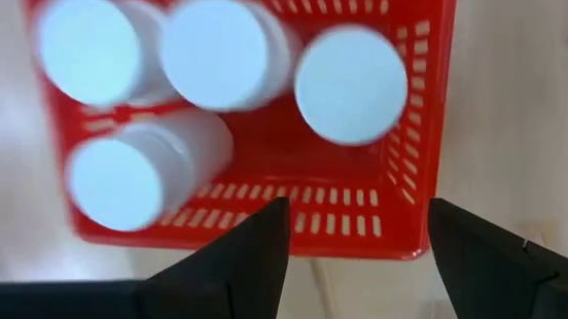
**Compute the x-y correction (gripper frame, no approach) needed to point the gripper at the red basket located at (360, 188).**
right: 0.7 cm, then down: 2.7 cm

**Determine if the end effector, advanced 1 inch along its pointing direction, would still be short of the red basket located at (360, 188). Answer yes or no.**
yes

